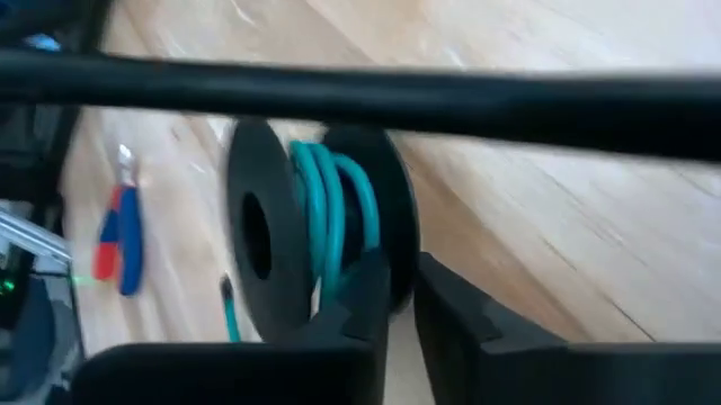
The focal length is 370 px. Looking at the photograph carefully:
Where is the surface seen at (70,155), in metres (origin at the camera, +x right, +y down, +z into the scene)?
(-0.348, -0.056, 0.421)

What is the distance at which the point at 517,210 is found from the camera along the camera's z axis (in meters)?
0.101

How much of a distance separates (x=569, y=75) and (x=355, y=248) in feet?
0.236

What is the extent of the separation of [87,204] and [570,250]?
0.436 m

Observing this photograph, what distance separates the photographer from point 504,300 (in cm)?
10.2

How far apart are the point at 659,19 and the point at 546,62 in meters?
0.024

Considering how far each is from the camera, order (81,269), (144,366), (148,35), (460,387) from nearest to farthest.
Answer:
(144,366) → (460,387) → (148,35) → (81,269)

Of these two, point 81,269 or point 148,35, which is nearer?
point 148,35

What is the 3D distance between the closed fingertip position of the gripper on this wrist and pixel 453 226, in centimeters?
2.0

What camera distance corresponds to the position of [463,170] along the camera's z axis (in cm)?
11.2

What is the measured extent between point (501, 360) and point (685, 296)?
2.26 inches

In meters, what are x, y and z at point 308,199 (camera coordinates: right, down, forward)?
(-0.016, -0.001, 0.098)

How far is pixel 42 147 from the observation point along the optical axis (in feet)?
1.410

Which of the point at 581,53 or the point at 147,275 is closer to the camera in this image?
the point at 581,53

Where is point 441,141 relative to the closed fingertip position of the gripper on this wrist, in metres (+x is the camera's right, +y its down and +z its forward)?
(0.013, -0.039, 0.008)

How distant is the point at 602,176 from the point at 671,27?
3.6 centimetres

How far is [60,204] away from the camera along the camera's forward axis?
0.420 meters

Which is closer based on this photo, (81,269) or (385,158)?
(385,158)

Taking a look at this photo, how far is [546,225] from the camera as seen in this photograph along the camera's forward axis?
9.6cm

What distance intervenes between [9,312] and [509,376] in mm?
743

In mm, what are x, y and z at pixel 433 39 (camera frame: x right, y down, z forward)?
(22, -55, 122)

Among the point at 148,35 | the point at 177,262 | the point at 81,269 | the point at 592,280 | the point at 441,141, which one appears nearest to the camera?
the point at 592,280

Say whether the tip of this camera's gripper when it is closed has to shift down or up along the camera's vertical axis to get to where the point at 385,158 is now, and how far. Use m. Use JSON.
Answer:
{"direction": "up", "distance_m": 0.032}

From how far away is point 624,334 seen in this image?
8.4 cm

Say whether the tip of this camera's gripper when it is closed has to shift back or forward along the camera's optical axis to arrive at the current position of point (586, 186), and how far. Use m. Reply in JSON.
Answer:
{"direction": "back", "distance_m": 0.018}

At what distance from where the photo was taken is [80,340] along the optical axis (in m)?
0.351

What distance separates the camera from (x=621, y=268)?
85mm
